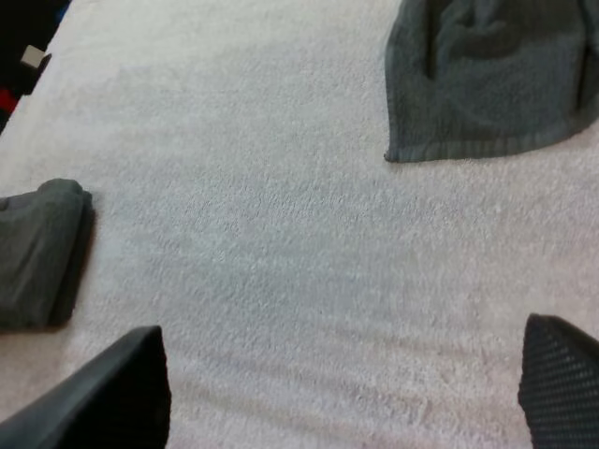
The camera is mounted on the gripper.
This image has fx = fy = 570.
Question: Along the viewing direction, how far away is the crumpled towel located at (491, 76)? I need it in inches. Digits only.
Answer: 18.6

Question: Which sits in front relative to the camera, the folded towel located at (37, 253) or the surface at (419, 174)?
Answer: surface at (419, 174)

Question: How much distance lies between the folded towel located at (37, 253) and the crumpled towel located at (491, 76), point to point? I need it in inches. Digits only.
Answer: 17.2

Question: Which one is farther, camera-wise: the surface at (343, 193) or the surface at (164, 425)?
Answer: surface at (343, 193)

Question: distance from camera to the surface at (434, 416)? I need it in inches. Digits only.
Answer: 14.9

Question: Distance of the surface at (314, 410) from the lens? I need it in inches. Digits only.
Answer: 16.4

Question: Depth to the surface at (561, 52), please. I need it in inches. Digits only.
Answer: 17.3

